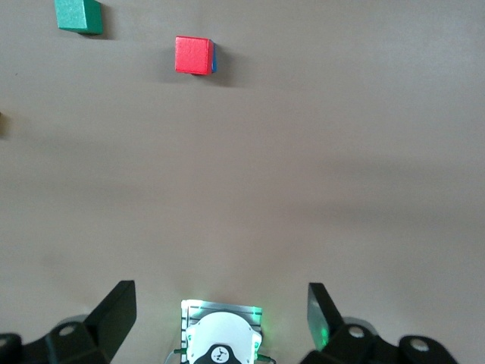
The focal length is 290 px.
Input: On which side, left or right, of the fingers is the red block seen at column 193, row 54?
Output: left
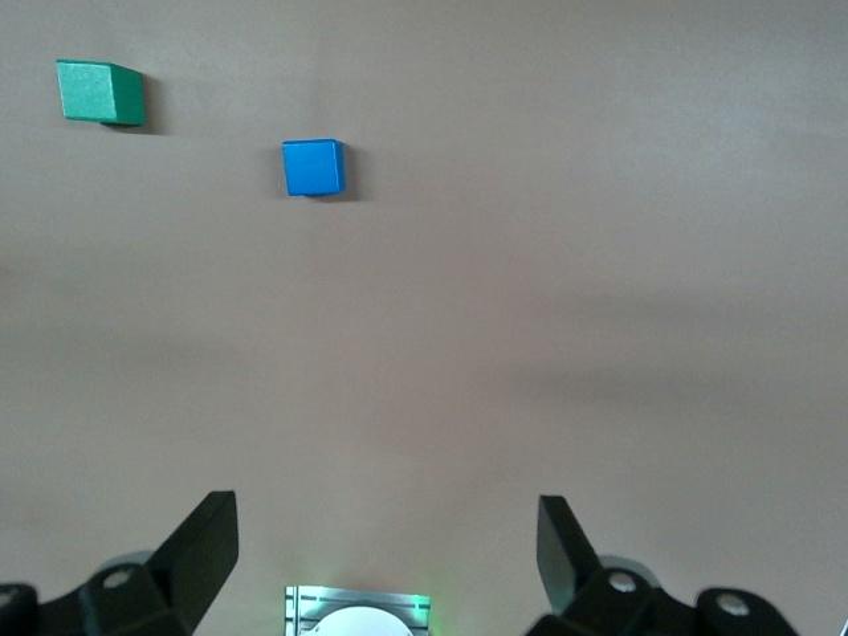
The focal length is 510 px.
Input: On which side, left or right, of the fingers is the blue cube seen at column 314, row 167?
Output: left
